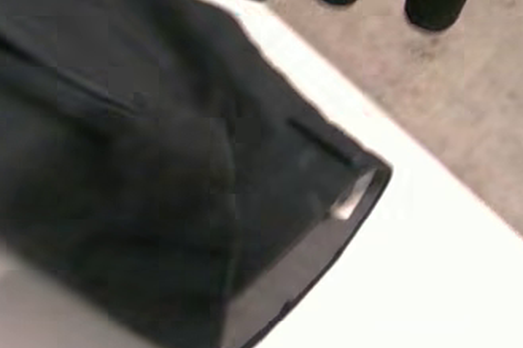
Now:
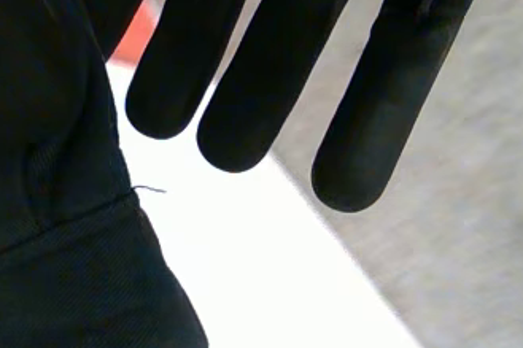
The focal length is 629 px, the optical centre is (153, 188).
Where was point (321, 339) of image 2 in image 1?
[412, 224]
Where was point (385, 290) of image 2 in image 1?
[457, 168]
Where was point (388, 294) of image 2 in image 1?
[461, 170]
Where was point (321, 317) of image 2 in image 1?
[404, 200]
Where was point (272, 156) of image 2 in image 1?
[303, 38]
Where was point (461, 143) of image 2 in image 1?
out of view
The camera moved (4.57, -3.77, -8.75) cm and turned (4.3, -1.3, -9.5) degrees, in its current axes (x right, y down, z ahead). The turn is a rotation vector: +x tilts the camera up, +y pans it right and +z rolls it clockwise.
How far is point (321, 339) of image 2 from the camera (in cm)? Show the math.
In image 1: (412, 224)
Lens distortion: small
Without the rotation = (412, 224) rotated by (-4.3, 1.3, 9.5) degrees = (418, 316)
Shift in x = 418 - 321 = 97 px
Pixels from centre = 418 - 153 = 265 px
Depth = (focal length * move right - pixels from centre * move ahead) / shift = (629 * 4.57 - 265 * (-8.75)) / 97 = (2874.53 - (-2318.75)) / 97 = 5193.28 / 97 = 53.5 cm
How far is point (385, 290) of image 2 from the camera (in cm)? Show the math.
In image 1: (457, 168)
Lens distortion: small
Without the rotation = (457, 168) rotated by (-4.3, 1.3, 9.5) degrees = (471, 267)
Shift in x = 471 - 385 = 86 px
Pixels from centre = 471 - 153 = 318 px
Depth = (focal length * move right - pixels from centre * move ahead) / shift = (629 * 4.57 - 318 * (-8.75)) / 86 = (2874.53 - (-2782.5)) / 86 = 5657.03 / 86 = 65.8 cm
